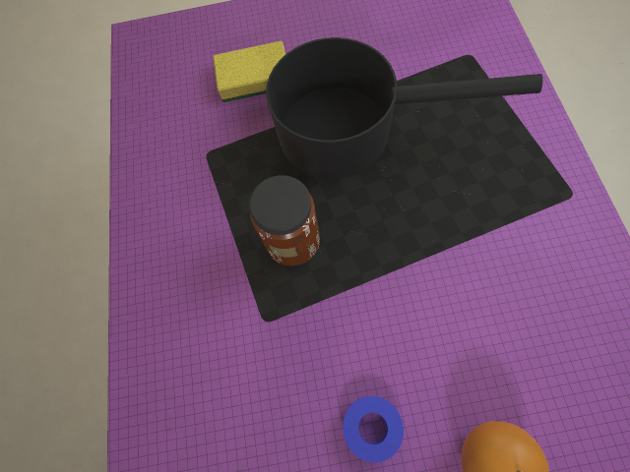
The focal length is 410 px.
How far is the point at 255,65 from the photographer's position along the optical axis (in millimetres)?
642

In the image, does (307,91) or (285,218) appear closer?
(285,218)

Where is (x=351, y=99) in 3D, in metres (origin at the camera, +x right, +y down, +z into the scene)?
(0.057, -0.211, 0.634)

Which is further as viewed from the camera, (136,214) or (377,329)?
(136,214)

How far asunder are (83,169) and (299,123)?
110.5 cm

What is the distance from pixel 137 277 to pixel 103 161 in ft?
3.400

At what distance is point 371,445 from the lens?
1.460 feet

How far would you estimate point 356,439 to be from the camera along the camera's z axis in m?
0.449

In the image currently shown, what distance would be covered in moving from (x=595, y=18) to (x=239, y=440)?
5.941ft

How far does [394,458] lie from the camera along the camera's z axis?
0.456m

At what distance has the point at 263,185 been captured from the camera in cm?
45.6

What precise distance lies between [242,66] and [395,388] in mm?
517

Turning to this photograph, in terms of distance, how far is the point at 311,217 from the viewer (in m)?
0.458

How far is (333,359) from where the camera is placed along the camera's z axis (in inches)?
19.66

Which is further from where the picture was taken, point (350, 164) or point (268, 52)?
point (268, 52)

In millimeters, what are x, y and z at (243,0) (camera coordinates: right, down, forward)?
(-128, -424, 738)

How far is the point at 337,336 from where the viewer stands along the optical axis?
0.509 metres

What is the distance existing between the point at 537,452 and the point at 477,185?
0.330 m

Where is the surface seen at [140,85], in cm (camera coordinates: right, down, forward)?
(-29.1, -25.2, 68.4)

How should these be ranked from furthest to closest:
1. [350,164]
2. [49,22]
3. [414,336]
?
[49,22], [350,164], [414,336]

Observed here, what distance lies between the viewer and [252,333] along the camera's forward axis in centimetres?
51.8

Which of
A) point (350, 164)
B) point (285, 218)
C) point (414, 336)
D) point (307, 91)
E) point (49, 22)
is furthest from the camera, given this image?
point (49, 22)

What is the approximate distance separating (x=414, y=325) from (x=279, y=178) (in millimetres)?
245
